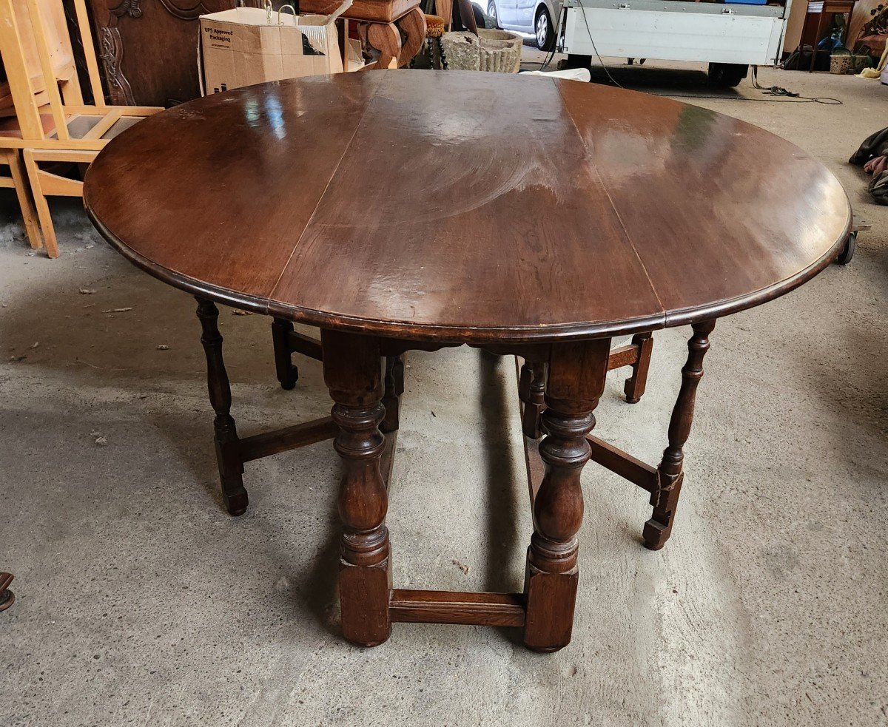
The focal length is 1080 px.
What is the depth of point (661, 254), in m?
1.883
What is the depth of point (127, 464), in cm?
294.0
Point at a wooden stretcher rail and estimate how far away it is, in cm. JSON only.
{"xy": [456, 608], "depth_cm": 231.3}
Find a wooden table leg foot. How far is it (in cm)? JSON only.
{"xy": [361, 484], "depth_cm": 218.3}
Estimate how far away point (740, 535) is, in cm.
274.6
